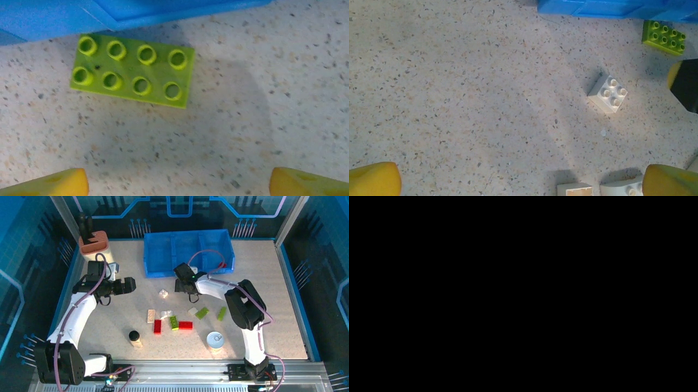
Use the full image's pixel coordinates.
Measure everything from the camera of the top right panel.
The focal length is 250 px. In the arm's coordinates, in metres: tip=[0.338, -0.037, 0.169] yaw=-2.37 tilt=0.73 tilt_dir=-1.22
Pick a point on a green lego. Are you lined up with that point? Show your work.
Green lego: pixel (664, 37)
Going straight down, the gripper lands at: (466, 149)
Gap right in the image ≈ 0.253 m
Gap up in the image ≈ 0.142 m
Image right, in the arm's axes = (cos(yaw), sin(yaw)) = (cos(-2.37), sin(-2.37)) = (-0.717, -0.697)
Image up, in the arm's axes = (-sin(yaw), cos(yaw)) = (0.697, -0.717)
Move = gap right × image right + gap up × image up = 0.253 × (-0.717, -0.697) + 0.142 × (0.697, -0.717) = (-0.082, -0.278) m
Target = tip + move = (0.338, -0.037) + (-0.082, -0.278) = (0.256, -0.315) m
Length of the move = √((-0.082)² + (-0.278)²) = 0.290 m
Lined up (within 0.02 m)? 0.290 ≥ 0.02, so no
